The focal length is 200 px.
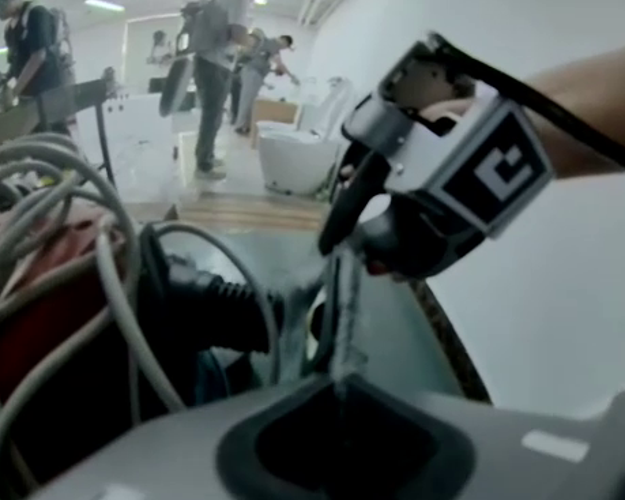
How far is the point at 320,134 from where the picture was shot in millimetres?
1561

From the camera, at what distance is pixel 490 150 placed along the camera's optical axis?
0.067 meters

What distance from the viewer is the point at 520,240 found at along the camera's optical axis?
374 mm

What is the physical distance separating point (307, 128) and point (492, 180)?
86.67 inches

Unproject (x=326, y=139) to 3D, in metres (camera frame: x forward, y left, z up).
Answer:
(1.524, -0.091, 0.859)

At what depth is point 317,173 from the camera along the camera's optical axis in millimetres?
1689

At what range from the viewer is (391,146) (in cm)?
11.5

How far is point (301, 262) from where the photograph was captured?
2.421ft

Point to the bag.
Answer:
(338,323)

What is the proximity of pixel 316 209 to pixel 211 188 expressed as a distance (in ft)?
2.615

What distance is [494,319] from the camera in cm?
40.8

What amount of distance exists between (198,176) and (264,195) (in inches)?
28.58

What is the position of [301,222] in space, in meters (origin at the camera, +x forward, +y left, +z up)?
(1.120, 0.059, 0.148)

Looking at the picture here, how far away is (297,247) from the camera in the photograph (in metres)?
0.799

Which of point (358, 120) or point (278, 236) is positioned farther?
point (278, 236)

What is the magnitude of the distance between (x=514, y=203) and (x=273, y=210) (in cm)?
118.2

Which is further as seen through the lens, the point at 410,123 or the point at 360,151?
the point at 360,151

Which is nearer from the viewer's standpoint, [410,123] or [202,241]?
[410,123]
